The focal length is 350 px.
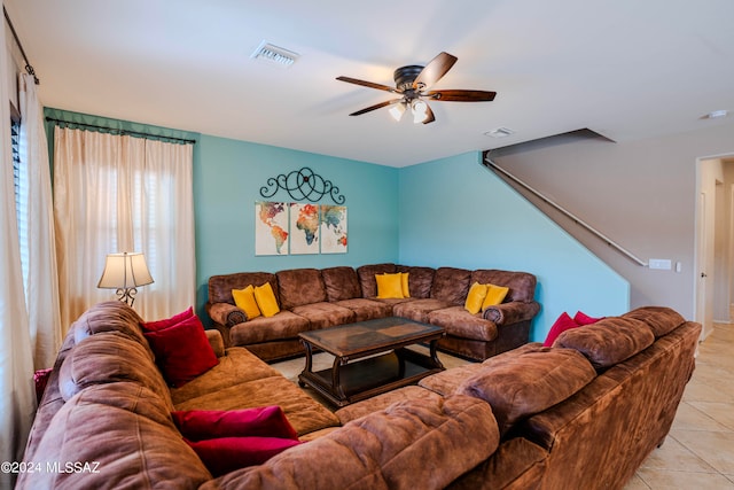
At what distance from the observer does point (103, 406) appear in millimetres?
892

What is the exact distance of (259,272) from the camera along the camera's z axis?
14.7 ft

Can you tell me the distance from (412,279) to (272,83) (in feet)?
11.4

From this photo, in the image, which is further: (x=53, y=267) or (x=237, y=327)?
(x=237, y=327)

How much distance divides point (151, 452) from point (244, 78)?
255 centimetres

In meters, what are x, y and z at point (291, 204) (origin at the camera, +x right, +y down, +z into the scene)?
(-1.05, -0.56, 4.83)

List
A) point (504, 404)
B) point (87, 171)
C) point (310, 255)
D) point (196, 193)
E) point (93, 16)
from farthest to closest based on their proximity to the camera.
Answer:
point (310, 255)
point (196, 193)
point (87, 171)
point (93, 16)
point (504, 404)

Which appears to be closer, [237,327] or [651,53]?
[651,53]

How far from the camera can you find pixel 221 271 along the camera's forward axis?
14.2ft

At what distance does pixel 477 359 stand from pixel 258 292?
2.58 m

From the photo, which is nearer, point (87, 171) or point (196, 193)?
point (87, 171)

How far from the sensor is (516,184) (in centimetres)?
512

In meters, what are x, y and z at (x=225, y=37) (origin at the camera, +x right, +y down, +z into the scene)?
(-0.84, -1.24, 2.06)

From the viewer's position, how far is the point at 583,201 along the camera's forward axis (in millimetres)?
4617

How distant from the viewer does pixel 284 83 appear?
105 inches

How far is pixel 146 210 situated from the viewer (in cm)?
376

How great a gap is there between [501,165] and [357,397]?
4.15 meters

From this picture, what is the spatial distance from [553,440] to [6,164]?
2247mm

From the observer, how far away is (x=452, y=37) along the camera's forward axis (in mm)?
2045

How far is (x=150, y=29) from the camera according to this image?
2006mm

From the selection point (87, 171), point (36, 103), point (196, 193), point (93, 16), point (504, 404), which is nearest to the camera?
point (504, 404)

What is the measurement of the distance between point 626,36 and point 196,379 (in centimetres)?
334

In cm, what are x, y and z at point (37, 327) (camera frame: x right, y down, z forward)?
(-206, 52, 217)
